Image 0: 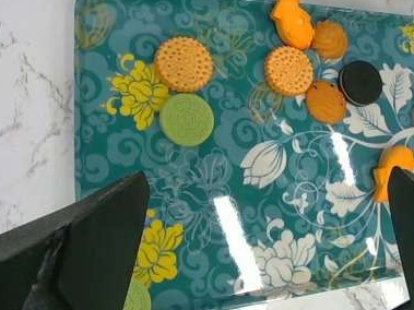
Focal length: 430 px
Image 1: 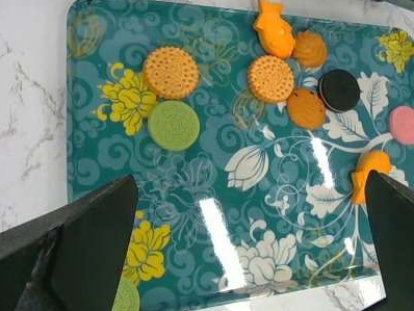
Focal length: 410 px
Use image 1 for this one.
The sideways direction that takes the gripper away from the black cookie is left.
